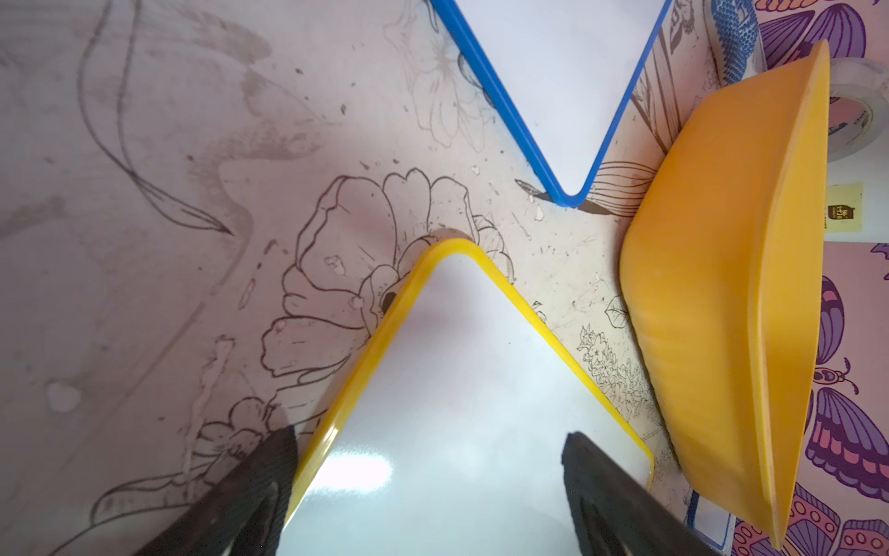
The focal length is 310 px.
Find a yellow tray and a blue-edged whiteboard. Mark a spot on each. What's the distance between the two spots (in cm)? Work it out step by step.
Yellow tray: pixel (720, 257), depth ~ 15.3 cm
Blue-edged whiteboard: pixel (557, 56), depth ~ 14.9 cm
Difference in the image plane ~ 12.2 cm
Depth difference = 15.3 - 14.9 = 0.4 cm
Straight-line distance = sqrt(difference in the image plane**2 + depth difference**2) = sqrt(12.2**2 + 0.4**2) = 12.2 cm
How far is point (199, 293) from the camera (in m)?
0.08
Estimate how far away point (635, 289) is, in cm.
19.3
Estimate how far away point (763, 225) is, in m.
0.14
